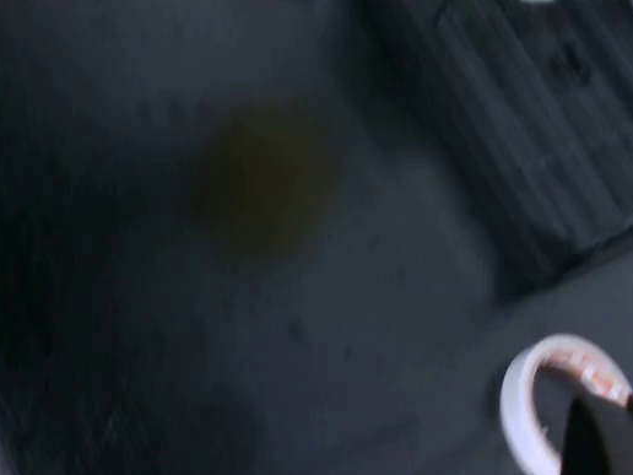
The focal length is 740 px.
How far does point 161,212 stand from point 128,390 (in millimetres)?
98

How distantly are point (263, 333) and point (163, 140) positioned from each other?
12.2 cm

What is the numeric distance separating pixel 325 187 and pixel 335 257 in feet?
0.155

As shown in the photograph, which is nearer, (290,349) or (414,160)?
(290,349)

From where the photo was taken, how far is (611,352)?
1.677ft

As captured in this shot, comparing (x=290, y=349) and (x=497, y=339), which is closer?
(x=290, y=349)

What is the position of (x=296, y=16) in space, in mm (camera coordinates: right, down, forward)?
(-14, -151, 513)

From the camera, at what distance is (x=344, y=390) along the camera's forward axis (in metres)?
0.402

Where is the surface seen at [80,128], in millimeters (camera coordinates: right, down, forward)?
(-125, -58, 400)

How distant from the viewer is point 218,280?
1.302ft

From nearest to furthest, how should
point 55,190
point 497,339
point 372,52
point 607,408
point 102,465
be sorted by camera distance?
point 607,408 → point 102,465 → point 55,190 → point 497,339 → point 372,52

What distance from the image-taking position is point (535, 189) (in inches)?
20.26

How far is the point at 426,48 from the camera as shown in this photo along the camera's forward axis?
533 millimetres

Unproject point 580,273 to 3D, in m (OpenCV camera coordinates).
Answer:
(0.187, 0.025, 0.527)

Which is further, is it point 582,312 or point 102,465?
point 582,312

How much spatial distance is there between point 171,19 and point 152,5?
0.013m

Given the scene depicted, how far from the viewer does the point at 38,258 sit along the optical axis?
0.359 m

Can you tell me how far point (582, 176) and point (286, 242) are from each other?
256 millimetres

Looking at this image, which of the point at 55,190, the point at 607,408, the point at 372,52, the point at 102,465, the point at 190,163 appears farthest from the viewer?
the point at 372,52

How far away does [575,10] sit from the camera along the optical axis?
433mm

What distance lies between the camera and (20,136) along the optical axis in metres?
0.382

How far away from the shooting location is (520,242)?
506 mm

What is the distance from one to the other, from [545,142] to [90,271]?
1.140ft
